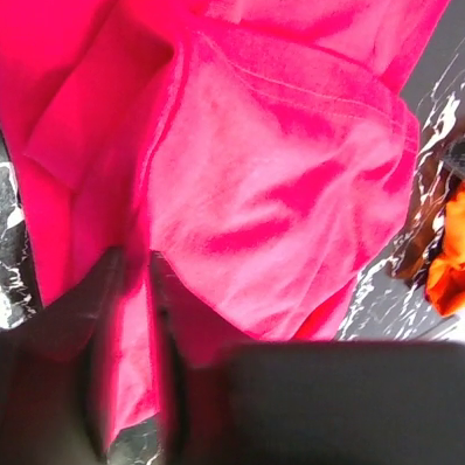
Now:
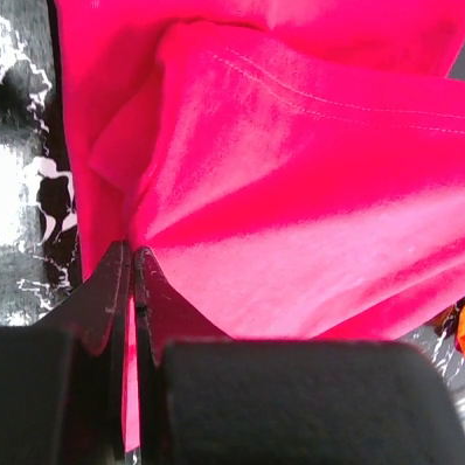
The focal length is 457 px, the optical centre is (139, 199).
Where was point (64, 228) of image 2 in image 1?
[10, 225]
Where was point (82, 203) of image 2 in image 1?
[28, 196]
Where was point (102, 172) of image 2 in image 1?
[46, 165]
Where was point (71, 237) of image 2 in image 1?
[20, 234]
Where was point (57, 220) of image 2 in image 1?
[1, 217]
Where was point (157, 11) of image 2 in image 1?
out of view
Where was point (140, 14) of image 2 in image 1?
out of view
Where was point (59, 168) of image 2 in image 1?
out of view
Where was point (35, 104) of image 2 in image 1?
out of view
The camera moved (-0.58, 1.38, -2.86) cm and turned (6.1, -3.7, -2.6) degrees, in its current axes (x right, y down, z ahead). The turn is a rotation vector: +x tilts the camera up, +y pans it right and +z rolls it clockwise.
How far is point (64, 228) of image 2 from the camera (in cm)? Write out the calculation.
Match in image 1: (10, 225)
Lens distortion: small
With the camera's turn undone = (10, 225) rotated by (-6.1, 3.7, 2.6) degrees = (38, 268)
Shift in y = 268 - 228 = 40 px
Pixels from centre = 268 - 199 = 69 px
Depth = (focal length · move down - pixels from centre · move ahead) / shift = (457 · 1.38 - 69 · (-2.86)) / 40 = (630.66 - (-197.34)) / 40 = 828 / 40 = 20.7 cm
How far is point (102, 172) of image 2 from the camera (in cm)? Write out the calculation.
Match in image 1: (46, 165)
Lens distortion: small
With the camera's turn undone = (46, 165) rotated by (-6.1, 3.7, 2.6) degrees = (77, 210)
Shift in y = 210 - 172 = 38 px
Pixels from centre = 210 - 199 = 11 px
Depth = (focal length · move down - pixels from centre · move ahead) / shift = (457 · 1.38 - 11 · (-2.86)) / 38 = (630.66 - (-31.46)) / 38 = 662.12 / 38 = 17.4 cm
